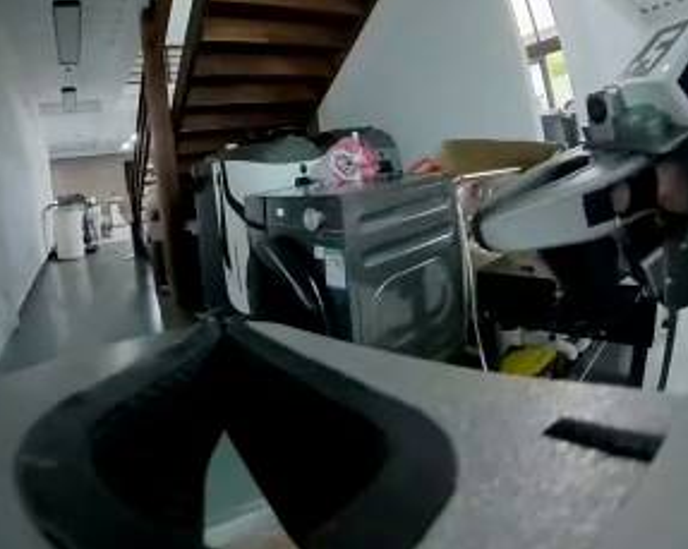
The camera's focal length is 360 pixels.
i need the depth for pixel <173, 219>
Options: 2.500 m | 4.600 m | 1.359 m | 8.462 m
2.500 m
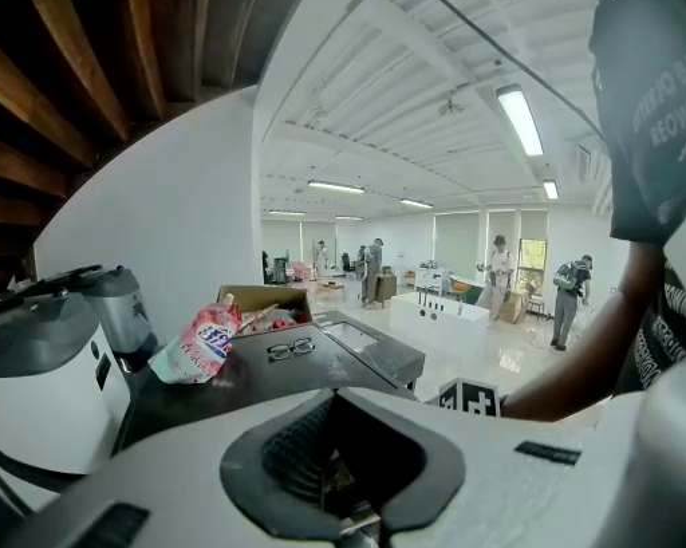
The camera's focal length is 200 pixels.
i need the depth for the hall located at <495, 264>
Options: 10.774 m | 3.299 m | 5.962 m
3.299 m
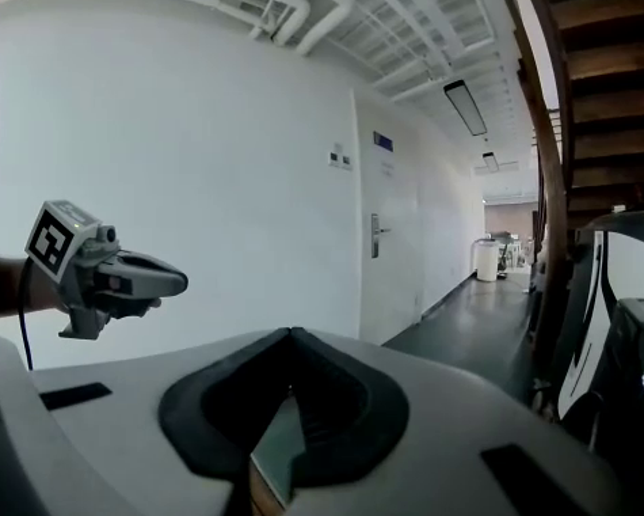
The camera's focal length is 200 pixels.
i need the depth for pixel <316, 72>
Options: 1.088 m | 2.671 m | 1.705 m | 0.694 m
1.088 m
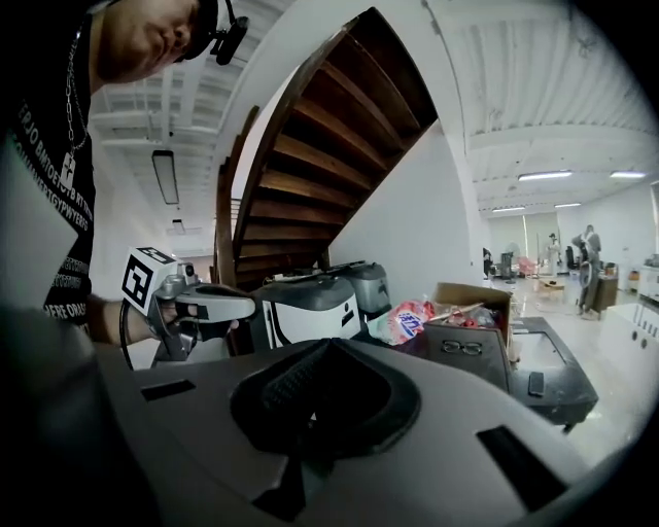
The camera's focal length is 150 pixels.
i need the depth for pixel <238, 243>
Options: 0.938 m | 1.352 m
1.352 m
